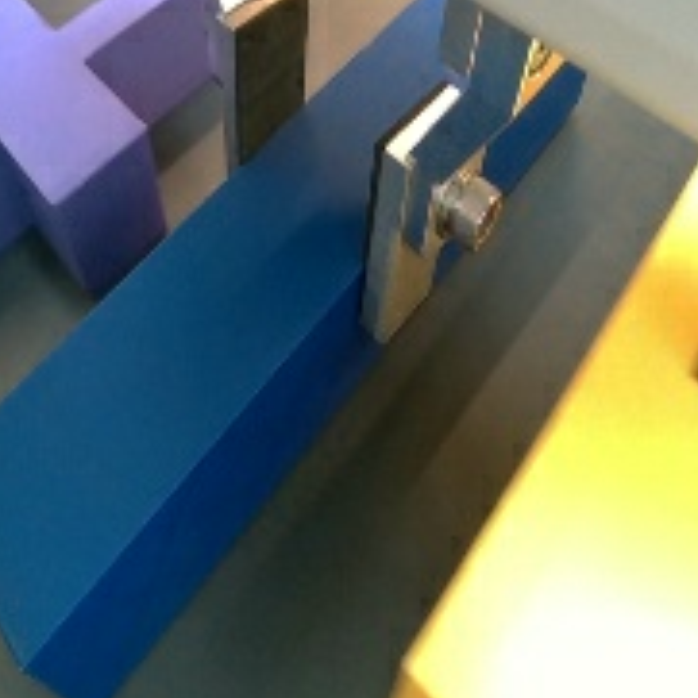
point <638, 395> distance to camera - 102 mm
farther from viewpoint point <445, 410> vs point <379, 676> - point <445, 410>
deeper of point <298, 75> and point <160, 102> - point <160, 102>
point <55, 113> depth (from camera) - 161 mm
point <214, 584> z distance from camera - 137 mm
